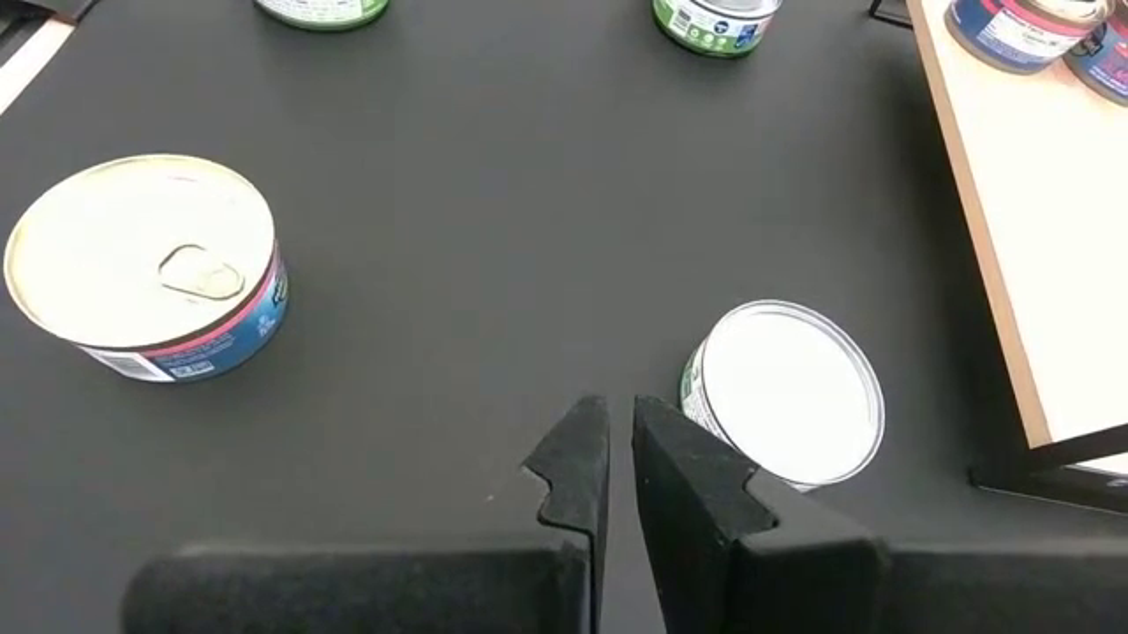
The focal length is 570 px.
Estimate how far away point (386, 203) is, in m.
0.29
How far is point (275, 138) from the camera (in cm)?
29.7
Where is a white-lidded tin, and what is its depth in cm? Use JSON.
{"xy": [781, 390], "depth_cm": 24.9}
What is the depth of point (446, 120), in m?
0.33
